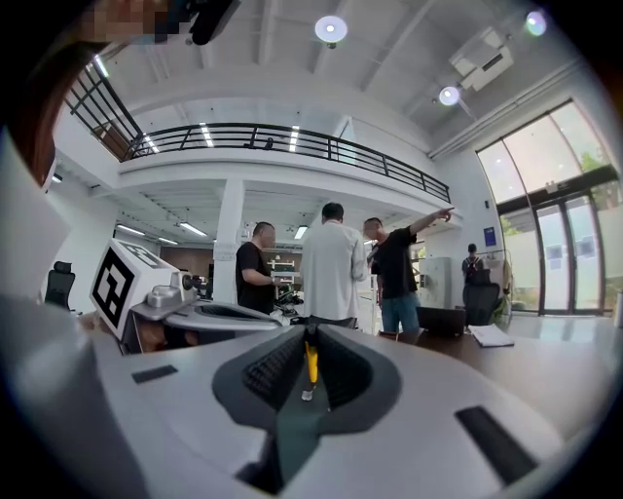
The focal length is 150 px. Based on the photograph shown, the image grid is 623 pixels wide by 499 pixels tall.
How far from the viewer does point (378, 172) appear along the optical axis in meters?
2.667

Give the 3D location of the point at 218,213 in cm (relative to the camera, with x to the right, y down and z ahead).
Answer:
(-231.1, -85.0, 319.2)

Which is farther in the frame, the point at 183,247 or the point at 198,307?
the point at 183,247

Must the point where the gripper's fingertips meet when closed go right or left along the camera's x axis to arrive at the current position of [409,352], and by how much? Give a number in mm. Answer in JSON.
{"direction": "right", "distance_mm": 53}

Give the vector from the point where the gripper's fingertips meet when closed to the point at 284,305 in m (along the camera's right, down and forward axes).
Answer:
(-0.350, 0.662, 1.658)

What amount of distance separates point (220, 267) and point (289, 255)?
10.512ft

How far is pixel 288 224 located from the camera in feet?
13.233

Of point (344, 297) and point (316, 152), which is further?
point (316, 152)

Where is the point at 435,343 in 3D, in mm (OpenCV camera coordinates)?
(684, 530, 594)

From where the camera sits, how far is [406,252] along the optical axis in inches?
48.40

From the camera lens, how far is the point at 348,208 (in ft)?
10.324

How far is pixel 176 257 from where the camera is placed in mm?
4422

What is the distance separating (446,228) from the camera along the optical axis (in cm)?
358.2

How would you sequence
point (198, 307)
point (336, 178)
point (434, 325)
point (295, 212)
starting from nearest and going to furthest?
point (198, 307) < point (434, 325) < point (336, 178) < point (295, 212)

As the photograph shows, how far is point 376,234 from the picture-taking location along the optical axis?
1408 mm

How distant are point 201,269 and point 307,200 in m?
4.728

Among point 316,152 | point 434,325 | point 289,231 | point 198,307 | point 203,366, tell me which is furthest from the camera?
point 289,231

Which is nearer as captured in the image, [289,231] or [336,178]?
[336,178]

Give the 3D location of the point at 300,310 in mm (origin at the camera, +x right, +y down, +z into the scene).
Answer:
(-162, 780, 1776)

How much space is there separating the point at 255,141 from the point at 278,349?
9.505 ft

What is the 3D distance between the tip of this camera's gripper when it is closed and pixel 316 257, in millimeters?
898

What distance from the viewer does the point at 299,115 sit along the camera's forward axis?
9.127 ft

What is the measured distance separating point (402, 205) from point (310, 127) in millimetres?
2945

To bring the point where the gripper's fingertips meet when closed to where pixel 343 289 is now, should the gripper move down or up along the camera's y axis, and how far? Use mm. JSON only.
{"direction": "down", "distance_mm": 214}

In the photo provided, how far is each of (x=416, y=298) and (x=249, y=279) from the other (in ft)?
4.815

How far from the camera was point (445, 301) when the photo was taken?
323.7 cm

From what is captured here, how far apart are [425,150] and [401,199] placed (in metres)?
3.142
